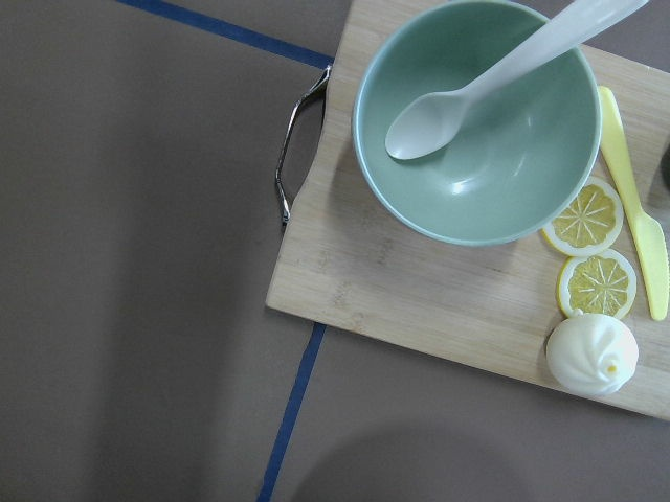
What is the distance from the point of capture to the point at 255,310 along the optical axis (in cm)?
35.4

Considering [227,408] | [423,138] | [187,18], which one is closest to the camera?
[423,138]

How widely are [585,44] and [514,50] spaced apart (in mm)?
120

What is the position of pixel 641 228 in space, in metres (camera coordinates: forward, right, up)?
(0.349, 0.220, 0.015)

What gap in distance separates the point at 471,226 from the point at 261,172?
151mm

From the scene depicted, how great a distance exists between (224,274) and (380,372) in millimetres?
136

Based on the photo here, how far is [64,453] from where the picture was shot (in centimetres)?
35.9

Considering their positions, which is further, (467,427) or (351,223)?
(467,427)

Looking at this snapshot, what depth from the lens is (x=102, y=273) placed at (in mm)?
349

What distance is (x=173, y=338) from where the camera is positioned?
1.162 feet

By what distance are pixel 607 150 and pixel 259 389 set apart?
0.304 metres

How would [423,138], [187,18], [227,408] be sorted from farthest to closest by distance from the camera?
[227,408] > [187,18] > [423,138]

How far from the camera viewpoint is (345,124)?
1.097 feet

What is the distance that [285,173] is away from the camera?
347 mm

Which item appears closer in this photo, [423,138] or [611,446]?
[423,138]

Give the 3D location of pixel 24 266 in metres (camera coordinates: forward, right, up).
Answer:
(0.347, -0.224, -0.012)

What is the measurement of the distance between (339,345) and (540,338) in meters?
0.147

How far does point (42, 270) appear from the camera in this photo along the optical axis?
347 millimetres

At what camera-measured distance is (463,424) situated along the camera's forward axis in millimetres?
366

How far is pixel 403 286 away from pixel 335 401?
101 mm

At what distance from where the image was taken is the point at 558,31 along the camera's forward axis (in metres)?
0.255

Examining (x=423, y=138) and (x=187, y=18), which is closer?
(x=423, y=138)

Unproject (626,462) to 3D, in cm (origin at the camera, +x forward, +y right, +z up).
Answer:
(37.3, 22.5, -16.5)
